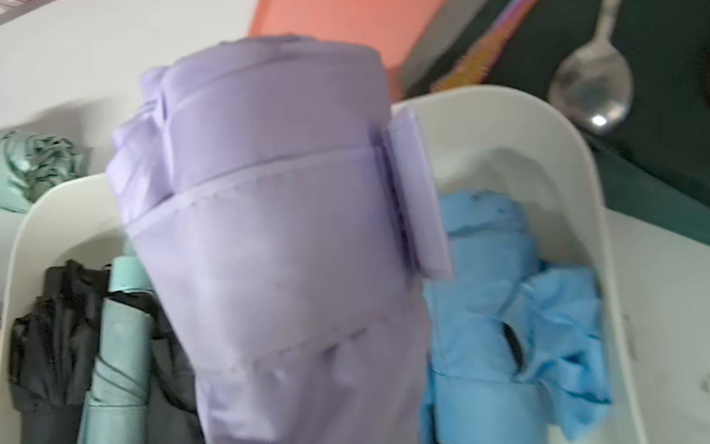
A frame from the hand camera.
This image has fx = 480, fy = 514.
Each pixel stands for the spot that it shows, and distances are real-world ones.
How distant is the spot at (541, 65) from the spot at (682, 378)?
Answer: Approximately 17.0 centimetres.
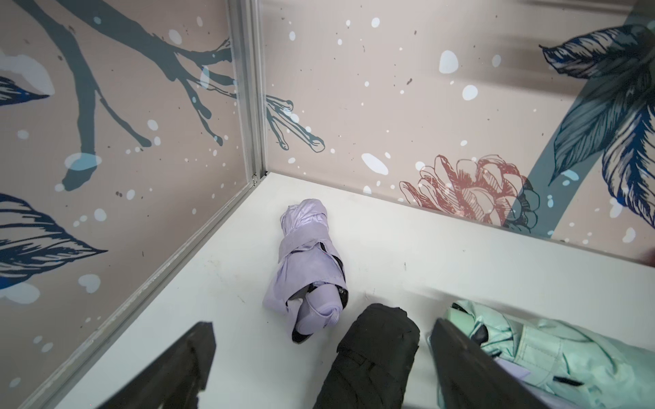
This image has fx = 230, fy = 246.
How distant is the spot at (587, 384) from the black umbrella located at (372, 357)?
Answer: Approximately 18.1 centimetres.
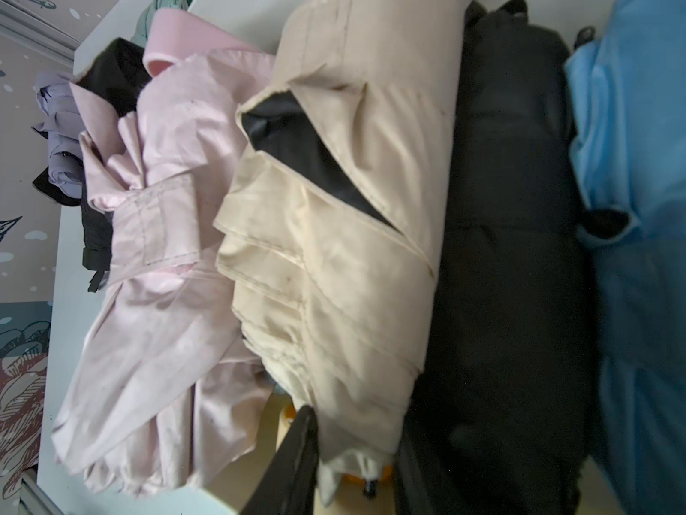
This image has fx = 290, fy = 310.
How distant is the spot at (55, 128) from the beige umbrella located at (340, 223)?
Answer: Approximately 50.5 centimetres.
